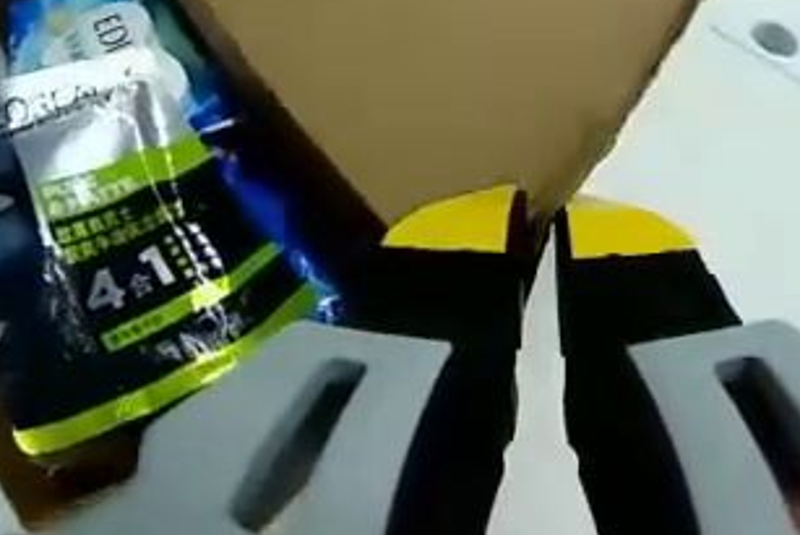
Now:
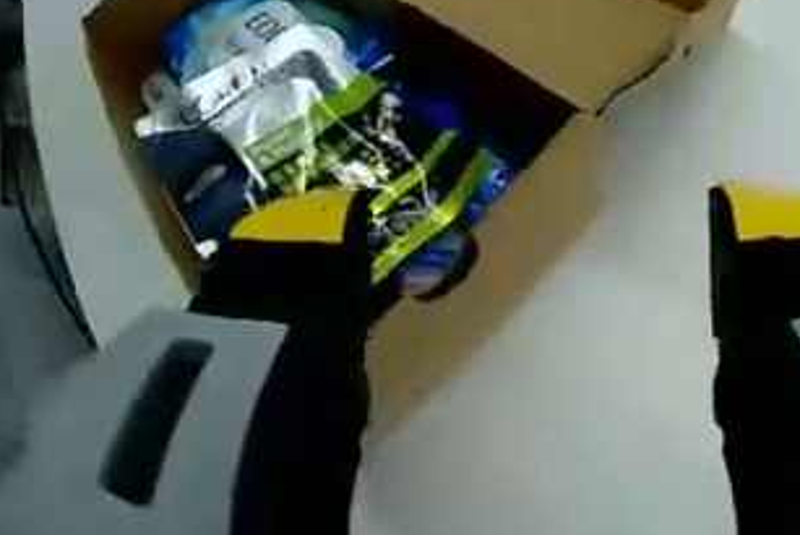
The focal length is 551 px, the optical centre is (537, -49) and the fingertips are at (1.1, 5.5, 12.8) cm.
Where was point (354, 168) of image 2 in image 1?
[151, 256]
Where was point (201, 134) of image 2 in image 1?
[1, 146]
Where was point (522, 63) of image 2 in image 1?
[356, 179]
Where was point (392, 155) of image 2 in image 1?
[199, 252]
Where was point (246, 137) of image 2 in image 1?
[45, 169]
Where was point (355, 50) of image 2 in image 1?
[196, 99]
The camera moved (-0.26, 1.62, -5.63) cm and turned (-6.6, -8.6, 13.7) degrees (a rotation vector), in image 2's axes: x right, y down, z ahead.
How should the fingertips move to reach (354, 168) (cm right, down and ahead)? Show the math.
In image 1: (151, 256)
Lens distortion: too large to triangulate
Depth by eye ≈ 20.9 cm
Right of the camera ≈ -7.7 cm
Down from the camera ≈ 9.1 cm
Offset = (right, down, depth) - fingertips = (-7.7, 9.1, 20.9) - (1.1, 5.5, 12.8) = (-8.8, 3.6, 8.1) cm
Between the fingers? no
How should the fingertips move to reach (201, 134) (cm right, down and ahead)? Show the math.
In image 1: (1, 146)
Lens distortion: too large to triangulate
Depth by eye ≈ 22.0 cm
Right of the camera ≈ -16.2 cm
Down from the camera ≈ 8.8 cm
Offset = (right, down, depth) - fingertips = (-16.2, 8.8, 22.0) - (1.1, 5.5, 12.8) = (-17.3, 3.3, 9.2) cm
Between the fingers? no
